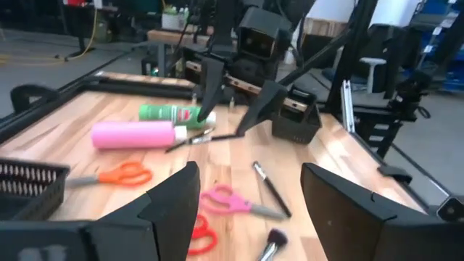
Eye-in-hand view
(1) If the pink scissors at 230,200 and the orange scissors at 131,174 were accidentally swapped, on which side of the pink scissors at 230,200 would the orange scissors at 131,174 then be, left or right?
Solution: right
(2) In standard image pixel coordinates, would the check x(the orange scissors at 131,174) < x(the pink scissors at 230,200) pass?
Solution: yes
